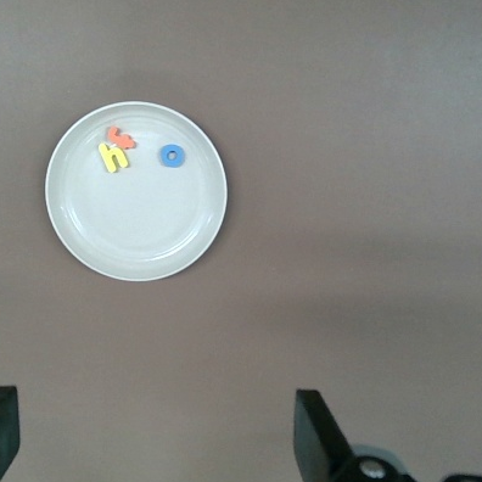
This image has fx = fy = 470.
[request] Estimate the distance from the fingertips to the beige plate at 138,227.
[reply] 39.0 cm in a straight line.
